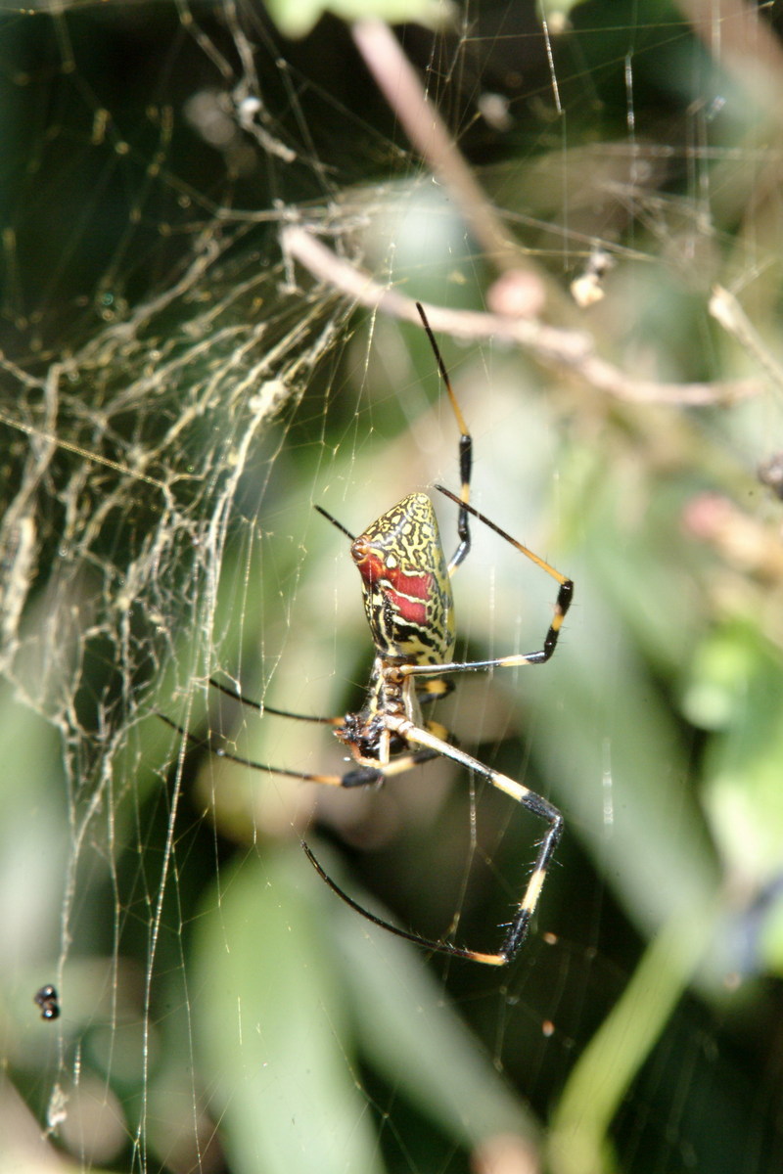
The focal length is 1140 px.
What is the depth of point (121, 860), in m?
0.16
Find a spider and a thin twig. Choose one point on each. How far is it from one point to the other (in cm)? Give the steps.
Spider: at (419, 673), depth ≈ 13.7 cm
Thin twig: at (506, 330), depth ≈ 14.9 cm
Offset across the image ≈ 4.5 cm
Depth offset = 14.9 − 13.7 = 1.2 cm
Total distance = √(offset across the image² + depth offset²) = √(4.5² + 1.2²) = 4.7 cm
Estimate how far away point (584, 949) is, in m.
0.17
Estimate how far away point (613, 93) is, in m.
0.18
